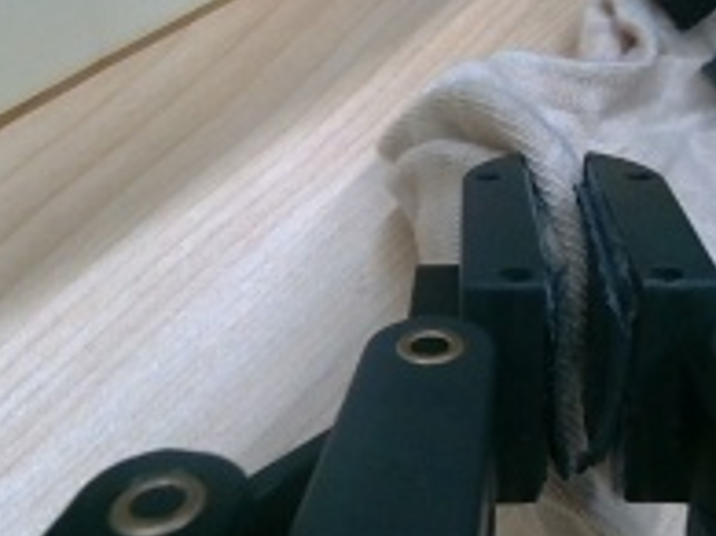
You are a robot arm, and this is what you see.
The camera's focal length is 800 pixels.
From the lens, the point at (x=310, y=196) is about 182 millimeters away.
Looking at the point at (x=214, y=236) and the point at (x=302, y=16), what sits nearer the lens is the point at (x=214, y=236).
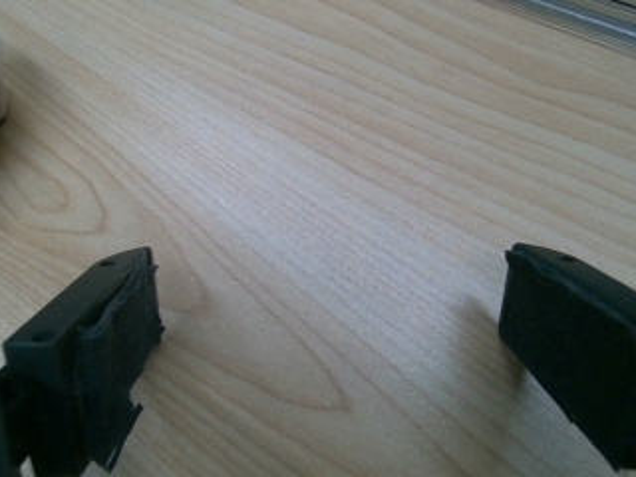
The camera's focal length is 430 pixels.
From the lens, the point at (x=609, y=146) is about 135 millimeters away.
Looking at the point at (x=326, y=293) and the point at (x=140, y=34), what sits nearer the lens is the point at (x=326, y=293).
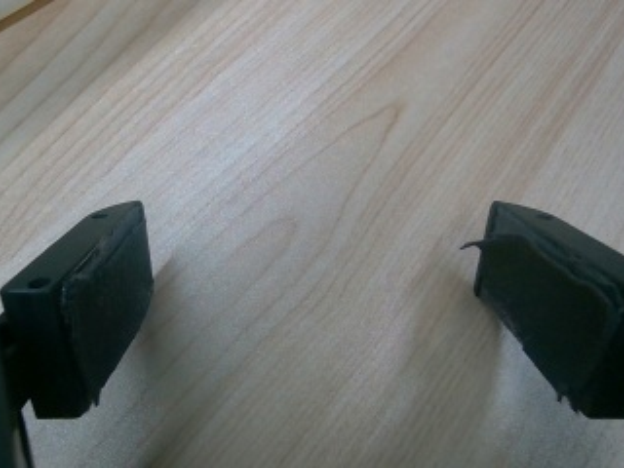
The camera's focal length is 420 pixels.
From the lens, the point at (x=433, y=63) is about 136 millimeters away.
